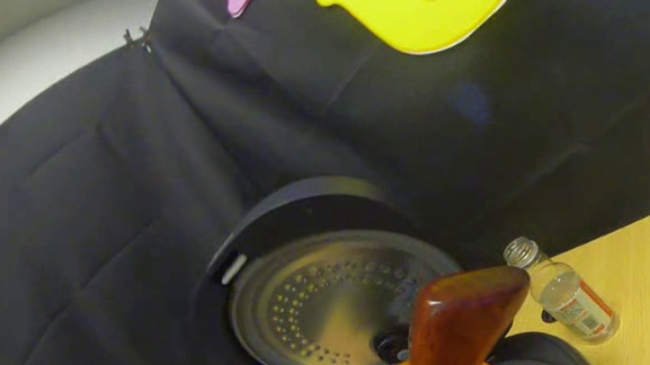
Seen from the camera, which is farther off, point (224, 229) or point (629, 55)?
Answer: point (224, 229)
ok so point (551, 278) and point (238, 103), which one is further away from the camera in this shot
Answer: point (238, 103)
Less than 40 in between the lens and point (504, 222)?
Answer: yes
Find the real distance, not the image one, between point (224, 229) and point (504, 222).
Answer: 25.9 in
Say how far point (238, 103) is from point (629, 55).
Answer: 33.3 in
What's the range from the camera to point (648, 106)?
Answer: 14.5 in
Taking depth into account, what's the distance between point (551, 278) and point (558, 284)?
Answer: 0.4 in
